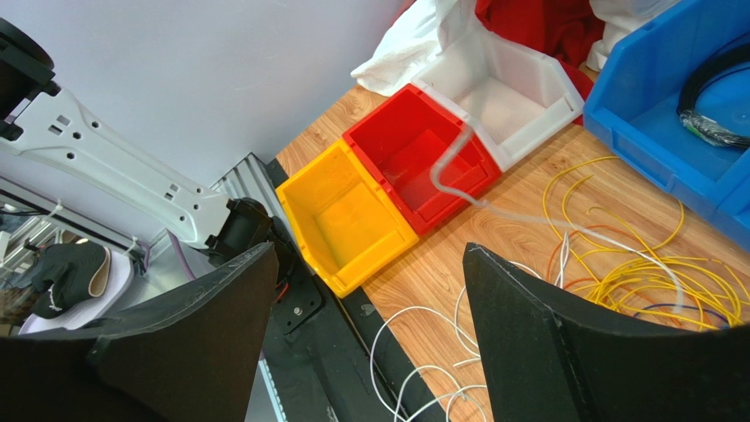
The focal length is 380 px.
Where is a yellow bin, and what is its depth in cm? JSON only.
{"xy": [350, 226], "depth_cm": 54.0}
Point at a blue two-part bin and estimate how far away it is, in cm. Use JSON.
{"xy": [678, 40], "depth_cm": 35.7}
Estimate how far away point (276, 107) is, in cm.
74.1
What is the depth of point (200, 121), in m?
0.693
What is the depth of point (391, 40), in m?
0.635
